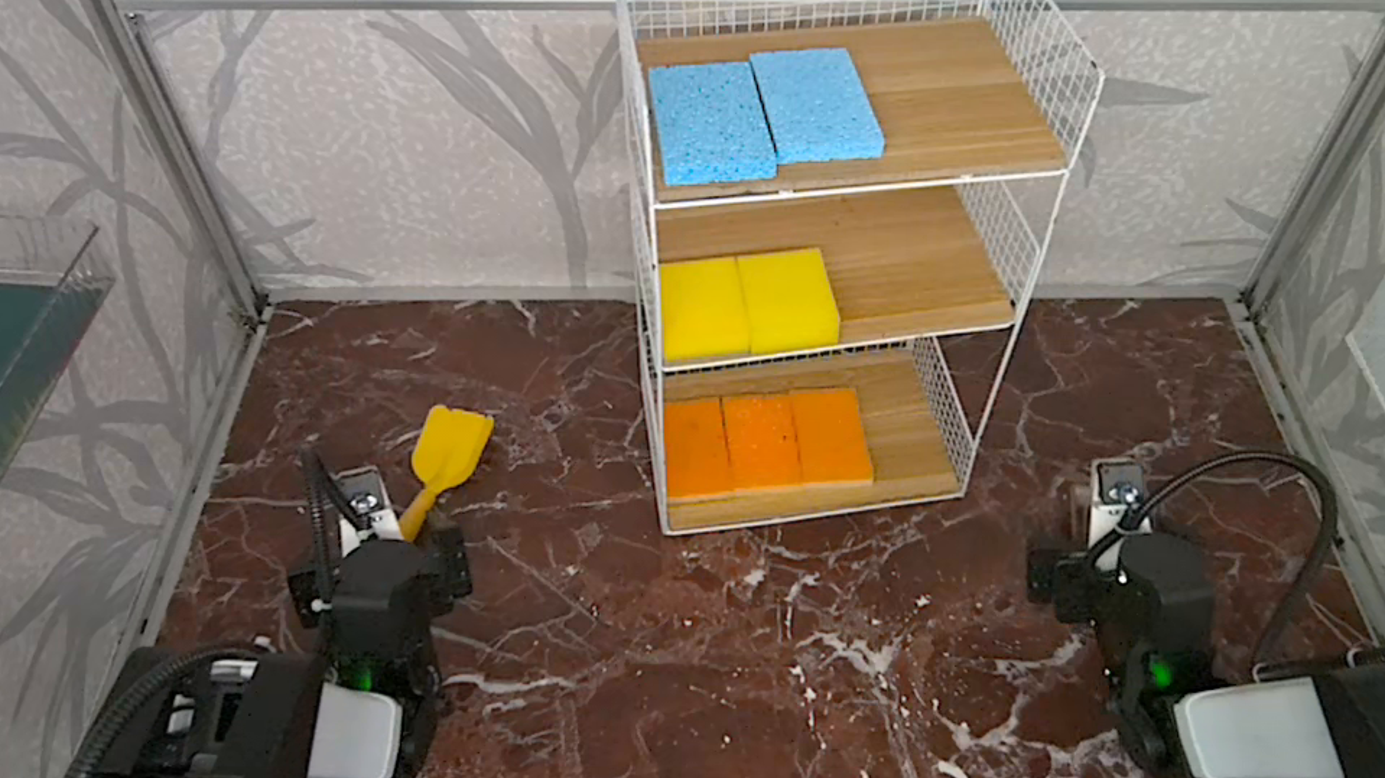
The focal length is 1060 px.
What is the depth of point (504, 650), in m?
0.957
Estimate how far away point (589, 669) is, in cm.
94.5
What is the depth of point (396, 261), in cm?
124.5
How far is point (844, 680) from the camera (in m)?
0.940
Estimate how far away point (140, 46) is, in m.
0.998
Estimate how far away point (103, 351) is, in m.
1.009
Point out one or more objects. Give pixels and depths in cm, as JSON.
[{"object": "beige orange scrub sponge", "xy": [712, 443], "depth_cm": 106.8}, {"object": "white wire wooden shelf", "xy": [852, 158], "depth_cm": 74.2}, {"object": "yellow toy shovel", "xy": [451, 448], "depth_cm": 109.2}]
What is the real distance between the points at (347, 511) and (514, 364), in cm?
40.1
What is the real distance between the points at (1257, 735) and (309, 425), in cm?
91.4
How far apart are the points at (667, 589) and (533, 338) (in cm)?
35.8
